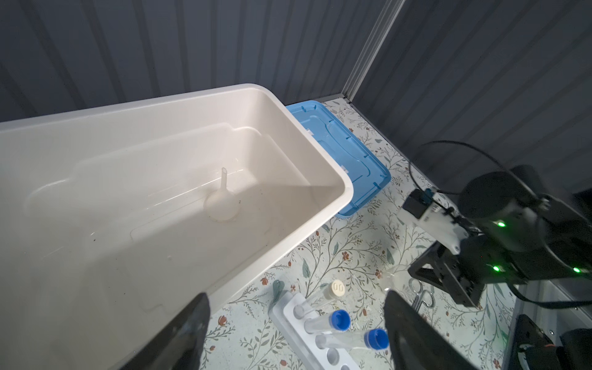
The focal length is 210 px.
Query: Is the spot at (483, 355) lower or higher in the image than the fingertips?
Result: Lower.
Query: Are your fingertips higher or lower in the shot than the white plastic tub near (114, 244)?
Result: Lower.
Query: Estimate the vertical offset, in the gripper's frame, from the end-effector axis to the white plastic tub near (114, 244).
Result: 0.121 metres down.
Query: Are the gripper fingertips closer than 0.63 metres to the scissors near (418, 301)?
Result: Yes.
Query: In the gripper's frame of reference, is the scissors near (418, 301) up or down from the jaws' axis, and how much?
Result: 0.285 metres down.
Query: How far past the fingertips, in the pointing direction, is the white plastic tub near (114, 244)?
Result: 0.176 metres.
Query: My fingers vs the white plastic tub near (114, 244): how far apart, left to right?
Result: 0.263 metres to the left.
